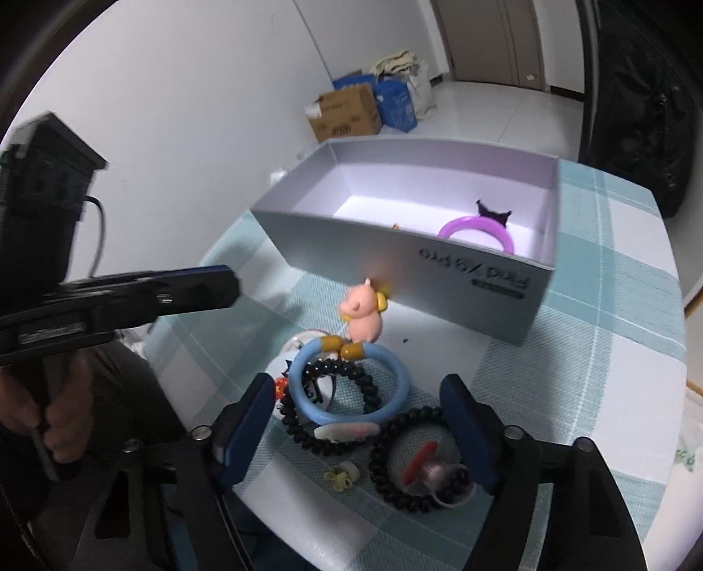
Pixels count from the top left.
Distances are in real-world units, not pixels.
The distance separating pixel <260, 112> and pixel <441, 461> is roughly 1.181 metres.
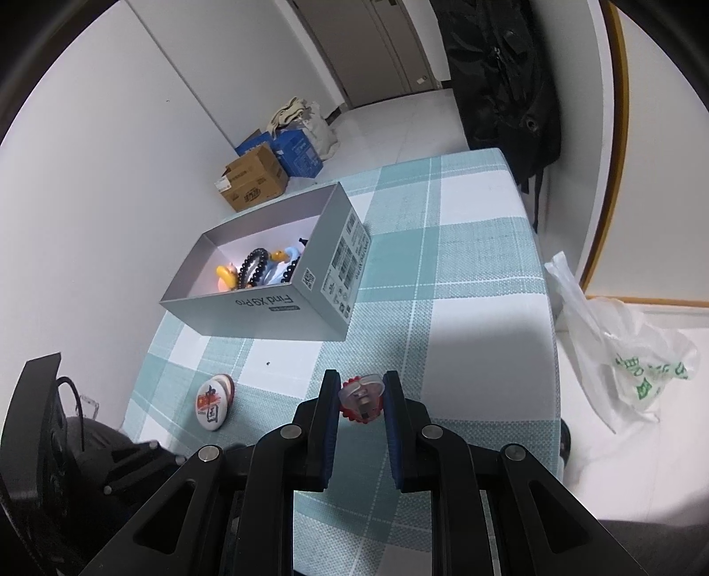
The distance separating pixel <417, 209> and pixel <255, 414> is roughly 0.212 metres.
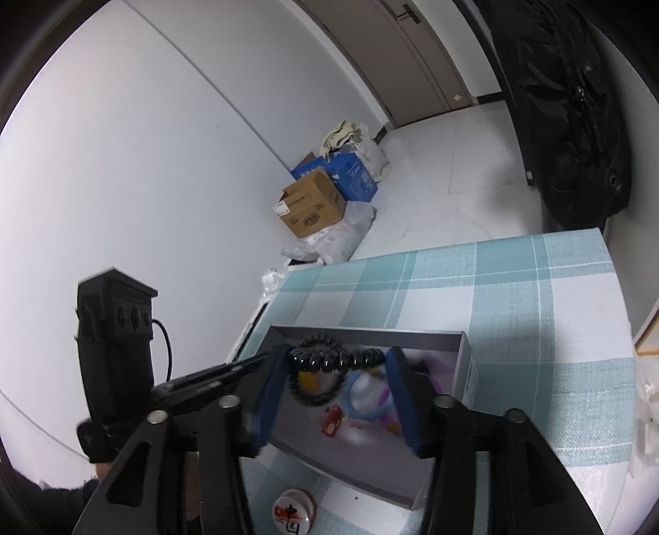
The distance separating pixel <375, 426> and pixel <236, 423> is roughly 0.137 metres.
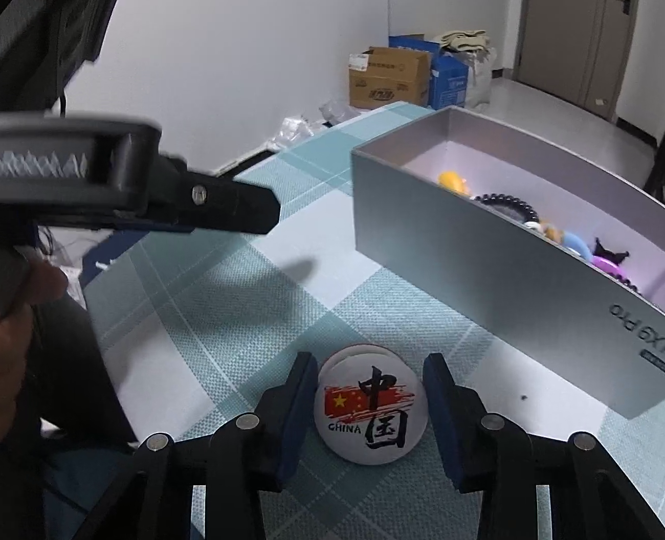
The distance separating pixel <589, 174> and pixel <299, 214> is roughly 0.183 metres.
